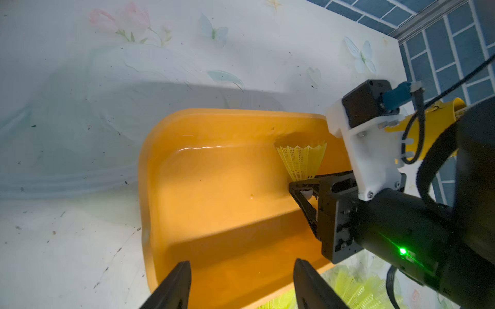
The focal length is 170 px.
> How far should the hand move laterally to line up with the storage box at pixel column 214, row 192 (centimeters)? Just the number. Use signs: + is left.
3.3
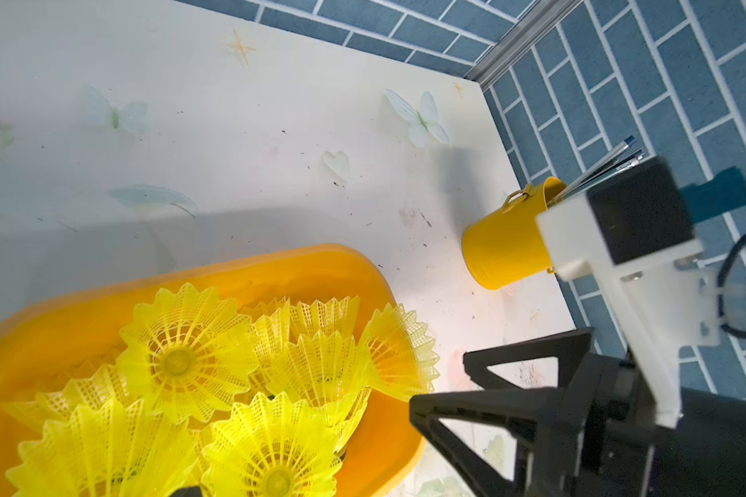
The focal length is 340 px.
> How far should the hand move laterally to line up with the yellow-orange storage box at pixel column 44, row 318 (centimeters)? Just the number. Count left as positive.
14.5
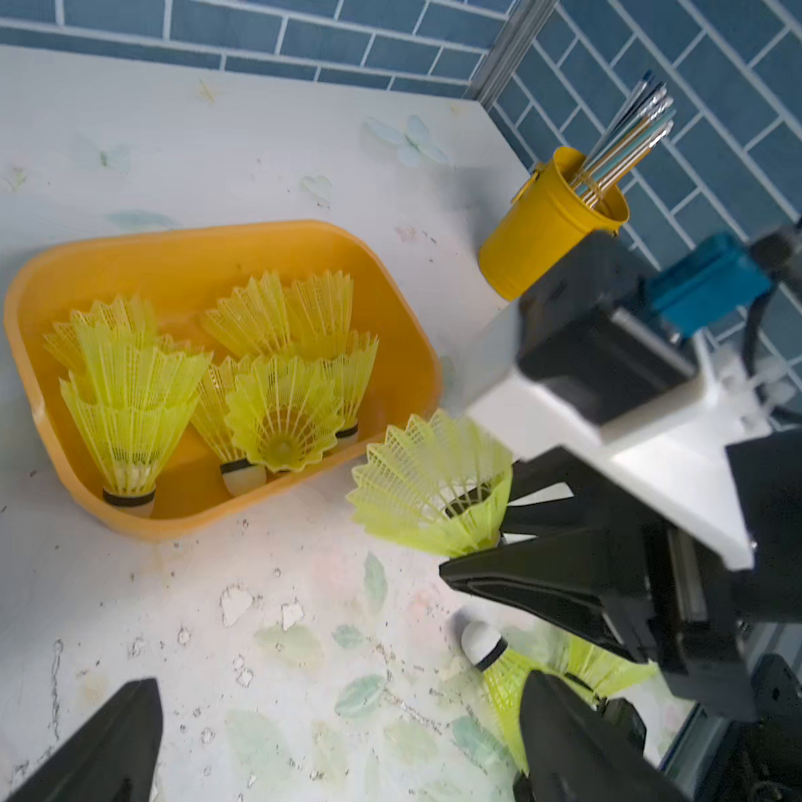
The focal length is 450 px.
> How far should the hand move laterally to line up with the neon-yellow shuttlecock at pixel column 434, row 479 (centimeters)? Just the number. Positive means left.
-4.1
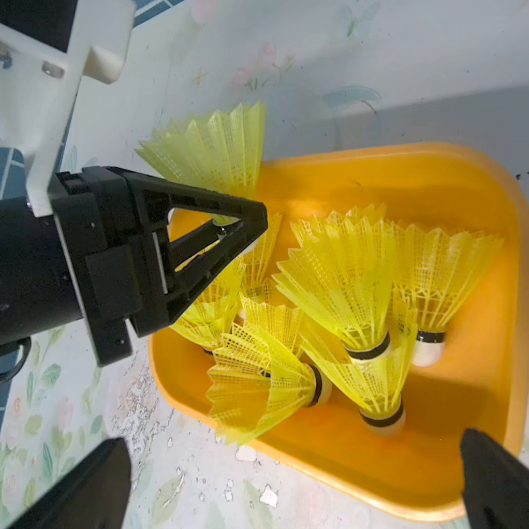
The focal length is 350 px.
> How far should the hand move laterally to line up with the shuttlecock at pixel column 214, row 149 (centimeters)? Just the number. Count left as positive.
4.3
